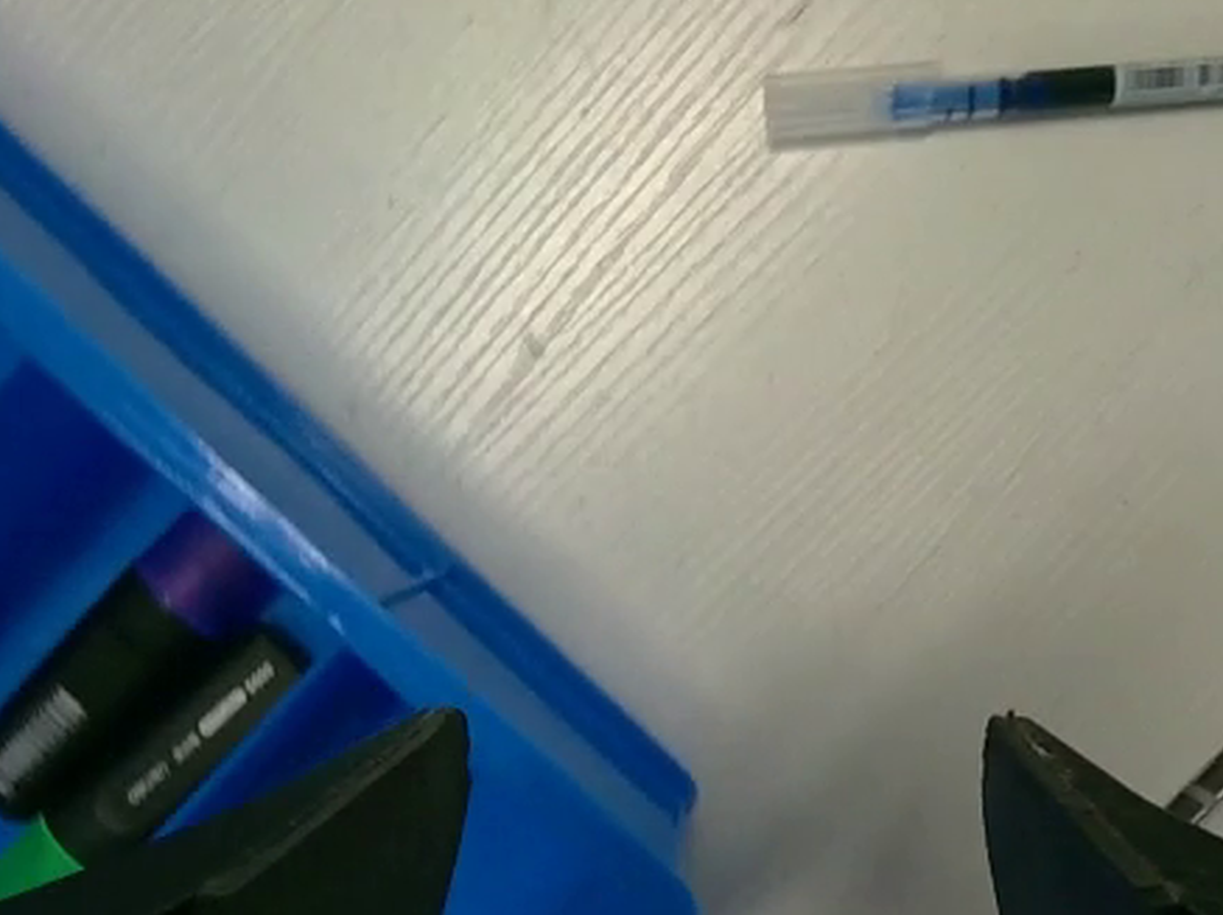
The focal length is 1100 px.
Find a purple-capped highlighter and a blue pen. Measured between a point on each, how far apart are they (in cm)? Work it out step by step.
Purple-capped highlighter: at (194, 594), depth ≈ 26.0 cm
Blue pen: at (896, 99), depth ≈ 26.1 cm
Difference across the image ≈ 20.5 cm
Depth difference = 26.1 − 26.0 = 0.1 cm
Straight-line distance = √(difference across the image² + depth difference²) = √(20.5² + 0.1²) = 20.5 cm
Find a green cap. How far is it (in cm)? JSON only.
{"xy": [32, 860], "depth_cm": 26.8}
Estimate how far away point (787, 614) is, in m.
0.283
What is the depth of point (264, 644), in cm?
26.8
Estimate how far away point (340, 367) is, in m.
0.272
